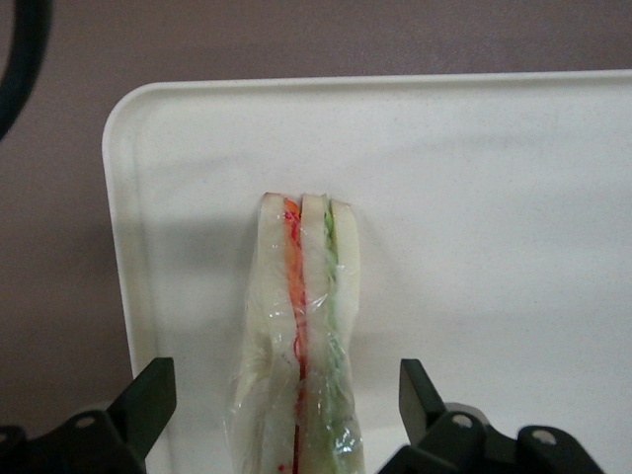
From the viewpoint of this photo, the sandwich at x=301, y=346 is 18 cm away.
